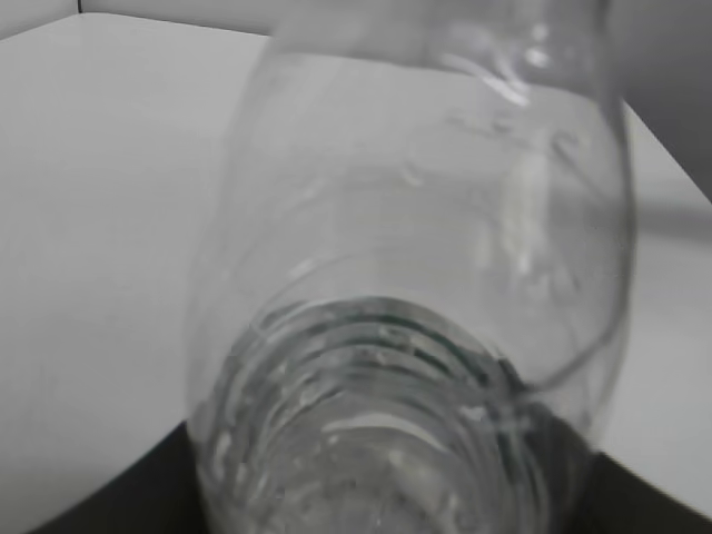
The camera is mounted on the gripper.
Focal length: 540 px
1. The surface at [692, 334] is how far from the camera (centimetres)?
23.9 cm
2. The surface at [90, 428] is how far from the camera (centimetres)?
17.6 cm
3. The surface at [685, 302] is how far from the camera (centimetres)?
25.6 cm
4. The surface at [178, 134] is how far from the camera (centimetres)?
34.3 cm
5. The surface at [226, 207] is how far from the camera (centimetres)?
27.9 cm
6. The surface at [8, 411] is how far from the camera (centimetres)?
17.7 cm
